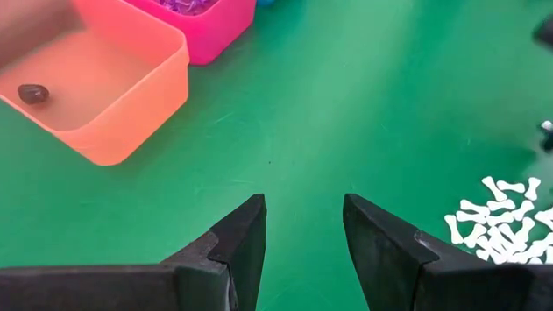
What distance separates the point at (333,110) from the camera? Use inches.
11.8 in
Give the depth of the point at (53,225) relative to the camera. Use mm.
219 mm
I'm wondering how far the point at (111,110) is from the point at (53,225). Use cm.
10.6 cm
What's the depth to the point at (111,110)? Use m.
0.198 m
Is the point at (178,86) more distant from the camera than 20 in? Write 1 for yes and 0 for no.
0
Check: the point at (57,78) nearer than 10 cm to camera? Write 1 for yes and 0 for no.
0
